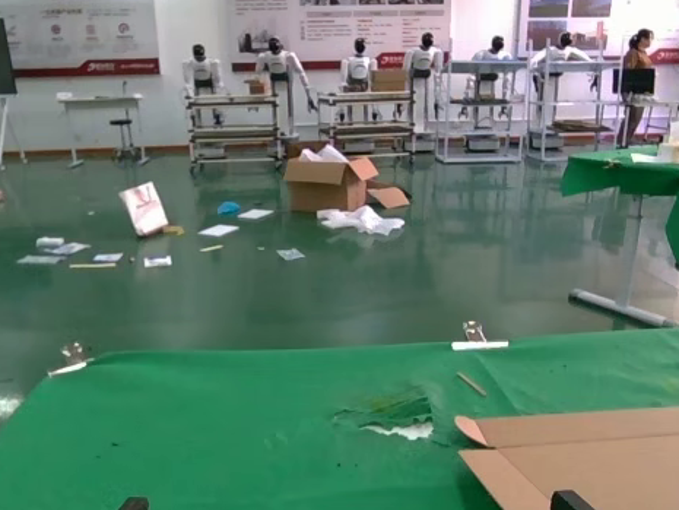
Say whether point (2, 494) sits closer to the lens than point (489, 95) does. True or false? True
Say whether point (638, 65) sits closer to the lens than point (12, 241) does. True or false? False
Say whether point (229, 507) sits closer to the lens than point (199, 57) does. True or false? True
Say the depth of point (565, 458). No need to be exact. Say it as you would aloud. Fifty-three centimetres
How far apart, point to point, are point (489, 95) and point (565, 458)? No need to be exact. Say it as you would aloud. Seven hundred twenty-eight centimetres
